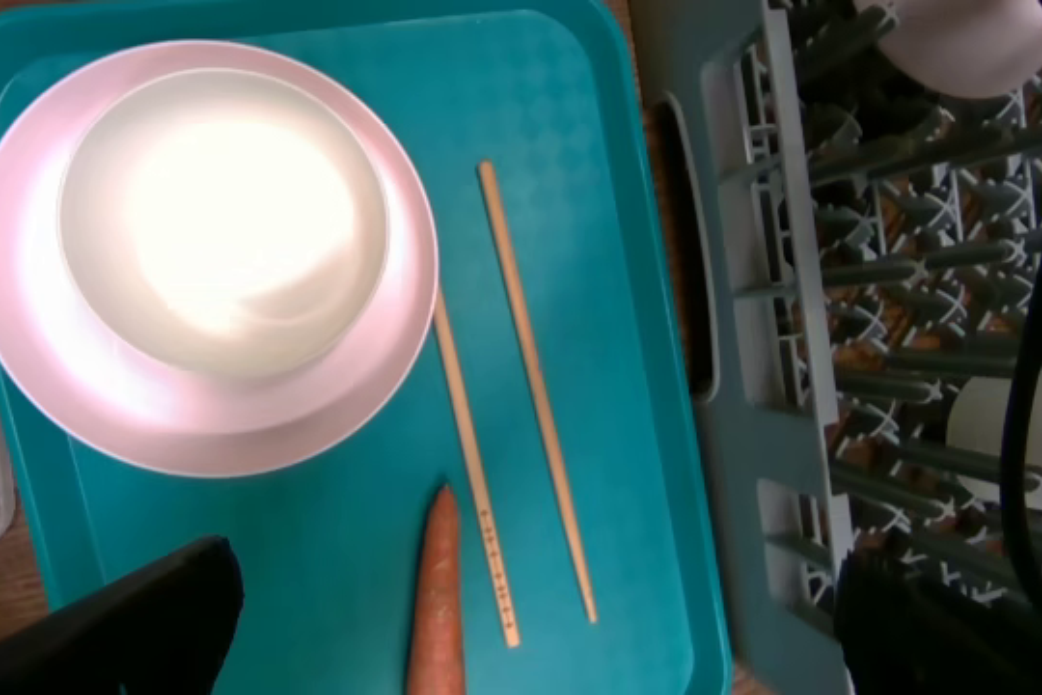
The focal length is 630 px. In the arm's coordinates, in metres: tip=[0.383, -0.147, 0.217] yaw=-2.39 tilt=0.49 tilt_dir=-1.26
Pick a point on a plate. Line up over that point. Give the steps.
Plate: pixel (176, 421)
Spot straight below the gripper: (438, 410)
Gap right in the picture: about -0.116 m
Gap up in the picture: about -0.004 m
Picture right, in the arm's axes = (cos(yaw), sin(yaw)) = (cos(-2.39), sin(-2.39)) = (-0.731, -0.683)
Picture up, in the arm's axes = (-sin(yaw), cos(yaw)) = (0.683, -0.731)
Move = gap right * picture right + gap up * picture up = -0.116 * (-0.731, -0.683) + (-0.004) * (0.683, -0.731) = (0.082, 0.082) m
New position = tip + move = (0.383, -0.147) + (0.082, 0.082) = (0.465, -0.065) m
Length of the move = sqrt(0.082^2 + 0.082^2) = 0.116 m
Lined up to begin with (within 0.02 m)? 0.116 >= 0.02, so no
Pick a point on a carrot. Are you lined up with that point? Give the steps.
Carrot: pixel (437, 657)
Spot straight below the gripper: (438, 410)
Gap right in the picture: about -0.001 m
Gap up in the picture: about -0.113 m
Picture right, in the arm's axes = (cos(yaw), sin(yaw)) = (cos(-2.39), sin(-2.39)) = (-0.731, -0.683)
Picture up, in the arm's axes = (-sin(yaw), cos(yaw)) = (0.683, -0.731)
Move = gap right * picture right + gap up * picture up = -0.001 * (-0.731, -0.683) + (-0.113) * (0.683, -0.731) = (-0.076, 0.083) m
New position = tip + move = (0.383, -0.147) + (-0.076, 0.083) = (0.307, -0.064) m
Length of the move = sqrt((-0.076)^2 + 0.083^2) = 0.113 m
Lined up (within 0.02 m)? 0.113 >= 0.02, so no
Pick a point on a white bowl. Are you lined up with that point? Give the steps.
White bowl: pixel (222, 209)
Spot straight below the gripper: (438, 410)
Gap right in the picture: about -0.097 m
Gap up in the picture: about 0.092 m
Picture right, in the arm's axes = (cos(yaw), sin(yaw)) = (cos(-2.39), sin(-2.39)) = (-0.731, -0.683)
Picture up, in the arm's axes = (-sin(yaw), cos(yaw)) = (0.683, -0.731)
Move = gap right * picture right + gap up * picture up = -0.097 * (-0.731, -0.683) + 0.092 * (0.683, -0.731) = (0.134, -0.001) m
New position = tip + move = (0.383, -0.147) + (0.134, -0.001) = (0.517, -0.148) m
Length of the move = sqrt(0.134^2 + (-0.001)^2) = 0.134 m
Lined up (within 0.02 m)? 0.134 >= 0.02, so no
